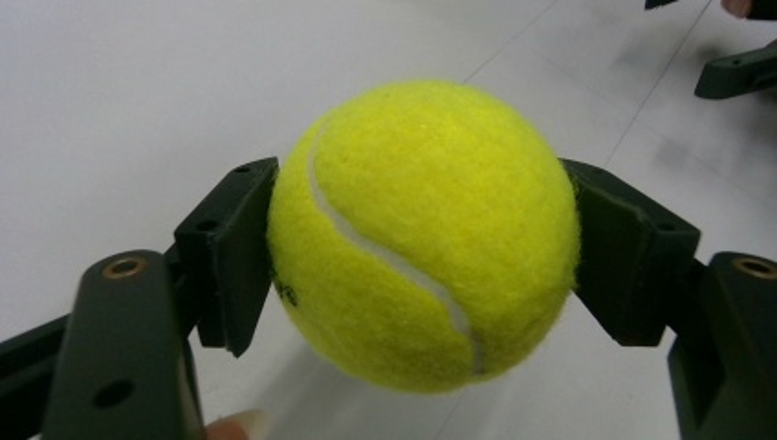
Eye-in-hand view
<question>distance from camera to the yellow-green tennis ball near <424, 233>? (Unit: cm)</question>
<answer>5.4 centimeters.</answer>
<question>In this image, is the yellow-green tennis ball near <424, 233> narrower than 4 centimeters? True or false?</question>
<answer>False</answer>
